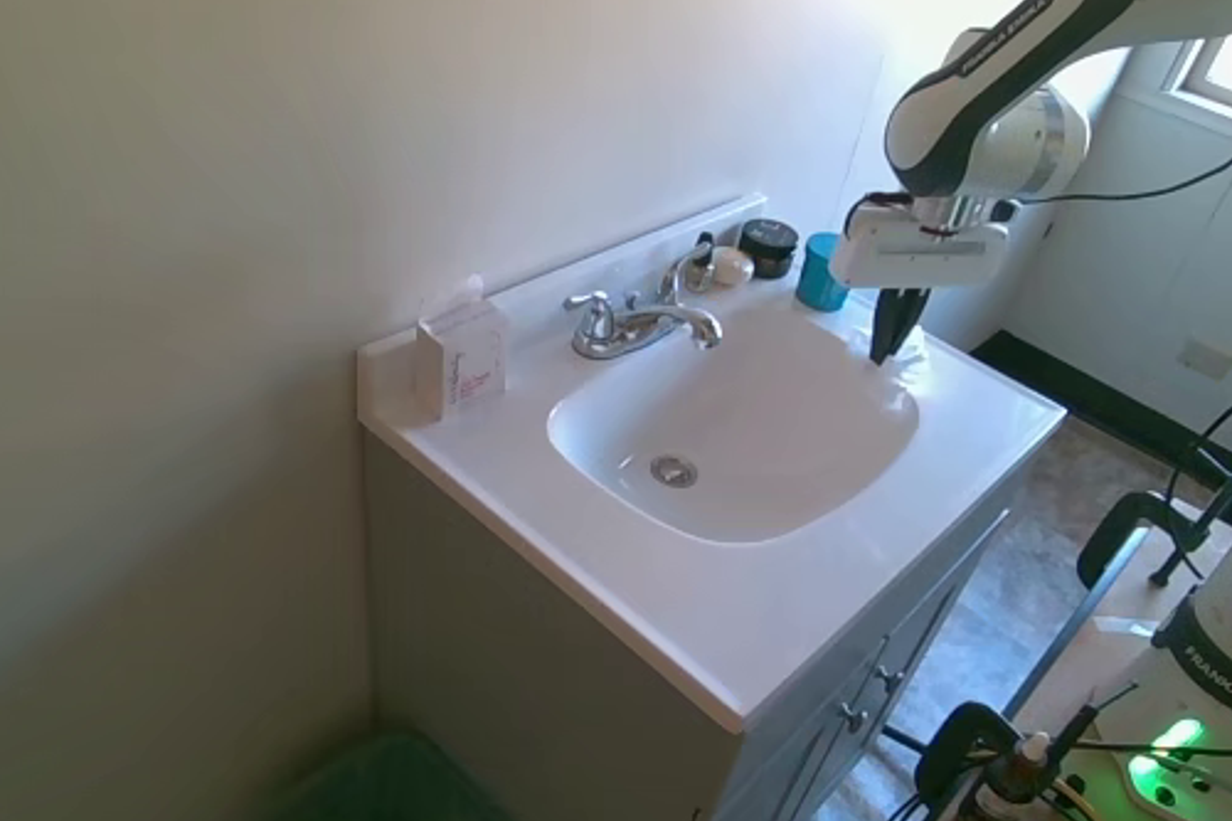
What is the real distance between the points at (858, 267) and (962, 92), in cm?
22.6
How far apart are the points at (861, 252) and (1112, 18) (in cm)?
32.3
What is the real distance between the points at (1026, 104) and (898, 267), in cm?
20.9
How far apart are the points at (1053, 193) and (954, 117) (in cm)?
14.8
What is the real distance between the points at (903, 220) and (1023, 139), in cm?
16.3
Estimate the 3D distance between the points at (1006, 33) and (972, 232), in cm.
27.8
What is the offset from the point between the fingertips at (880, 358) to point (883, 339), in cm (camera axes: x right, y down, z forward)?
-0.7, -1.7, -3.2
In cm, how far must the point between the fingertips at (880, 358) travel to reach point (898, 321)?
5.4
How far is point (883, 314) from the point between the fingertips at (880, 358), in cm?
6.1
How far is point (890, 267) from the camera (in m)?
0.99
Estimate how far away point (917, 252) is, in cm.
99.3
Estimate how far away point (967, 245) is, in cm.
100.9
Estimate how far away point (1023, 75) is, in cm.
72.3
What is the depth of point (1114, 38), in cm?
68.3
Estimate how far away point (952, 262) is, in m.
1.01
